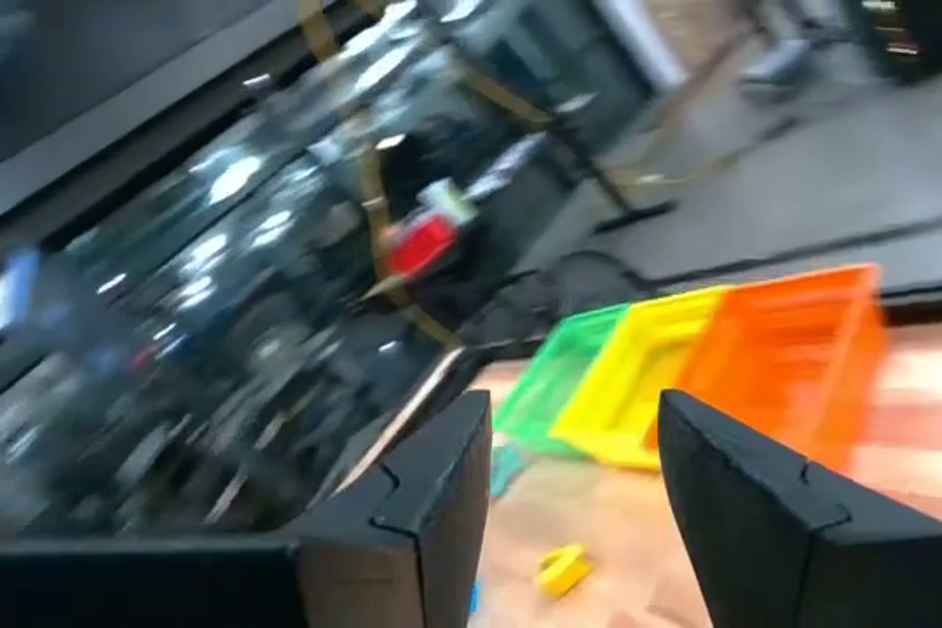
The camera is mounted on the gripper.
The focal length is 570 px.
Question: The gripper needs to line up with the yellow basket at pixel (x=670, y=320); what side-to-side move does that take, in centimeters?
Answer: Close to 11.5 cm right.

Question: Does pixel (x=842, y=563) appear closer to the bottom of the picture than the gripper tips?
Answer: Yes.

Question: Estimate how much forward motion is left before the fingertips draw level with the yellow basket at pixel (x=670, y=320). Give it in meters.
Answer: About 0.379 m along the axis.

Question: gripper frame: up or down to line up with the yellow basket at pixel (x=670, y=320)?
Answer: Move down.

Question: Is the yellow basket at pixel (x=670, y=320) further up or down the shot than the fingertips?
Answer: The yellow basket at pixel (x=670, y=320) is further up in the shot.

